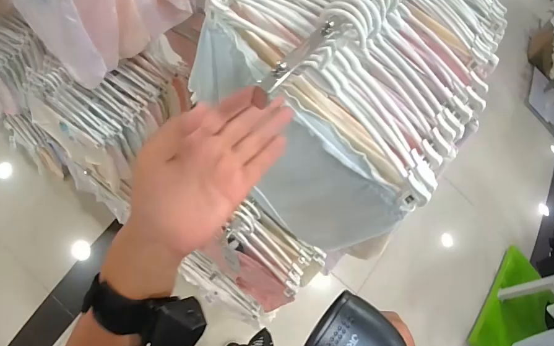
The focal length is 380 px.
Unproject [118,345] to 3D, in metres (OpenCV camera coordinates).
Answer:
(-0.129, 0.140, 0.270)

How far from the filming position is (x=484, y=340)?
1524 millimetres

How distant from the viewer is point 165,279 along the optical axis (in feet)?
0.890

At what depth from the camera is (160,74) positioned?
2.293ft

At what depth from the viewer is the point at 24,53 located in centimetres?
71.3

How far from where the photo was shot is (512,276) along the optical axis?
1.704 m

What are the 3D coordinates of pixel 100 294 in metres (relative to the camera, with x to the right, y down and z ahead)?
(-0.134, 0.090, 0.256)

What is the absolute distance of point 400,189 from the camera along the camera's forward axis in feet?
1.035

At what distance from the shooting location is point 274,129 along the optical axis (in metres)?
0.304

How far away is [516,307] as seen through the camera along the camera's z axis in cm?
157.3

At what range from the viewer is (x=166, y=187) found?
251 millimetres
